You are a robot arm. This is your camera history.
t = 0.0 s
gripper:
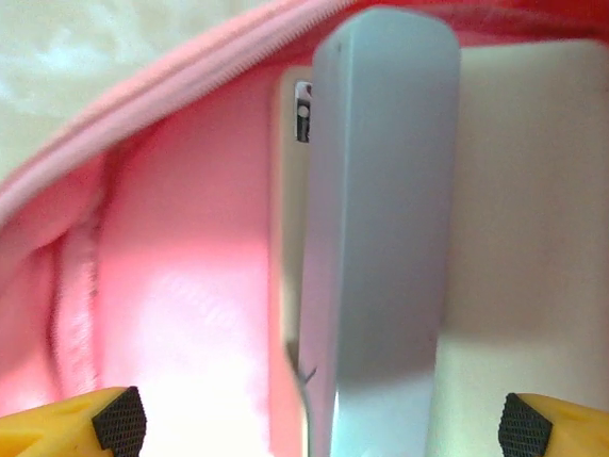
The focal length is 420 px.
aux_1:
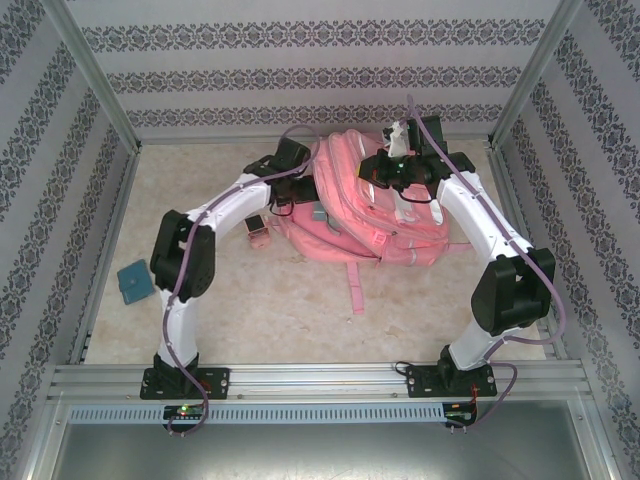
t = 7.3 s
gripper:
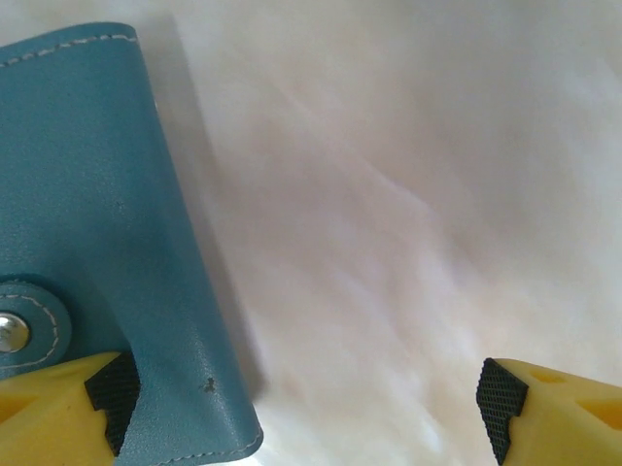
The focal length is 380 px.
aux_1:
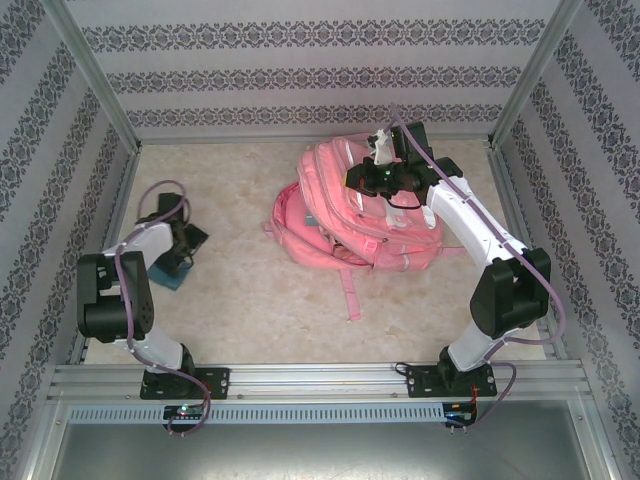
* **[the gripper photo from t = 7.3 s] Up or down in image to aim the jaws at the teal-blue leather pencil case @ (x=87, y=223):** Up.
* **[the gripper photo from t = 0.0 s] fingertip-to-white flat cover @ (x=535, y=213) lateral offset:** Right by 6.7 centimeters.
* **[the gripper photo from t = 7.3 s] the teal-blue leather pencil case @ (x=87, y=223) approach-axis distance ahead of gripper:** 0.9 centimeters.
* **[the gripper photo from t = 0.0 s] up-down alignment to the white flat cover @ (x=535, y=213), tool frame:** Up by 2.7 centimeters.
